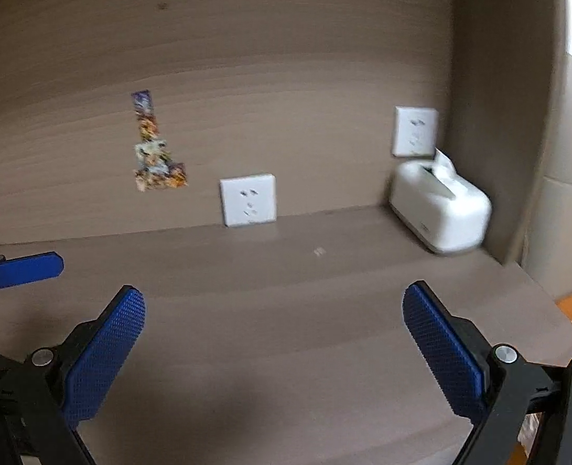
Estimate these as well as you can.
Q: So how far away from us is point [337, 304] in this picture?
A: Approximately 395 mm.
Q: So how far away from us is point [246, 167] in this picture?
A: Approximately 502 mm.
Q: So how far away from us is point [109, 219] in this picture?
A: Approximately 507 mm.
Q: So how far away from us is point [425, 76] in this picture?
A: Approximately 464 mm.
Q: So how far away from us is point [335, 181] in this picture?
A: Approximately 546 mm.
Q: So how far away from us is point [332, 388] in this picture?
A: Approximately 297 mm.
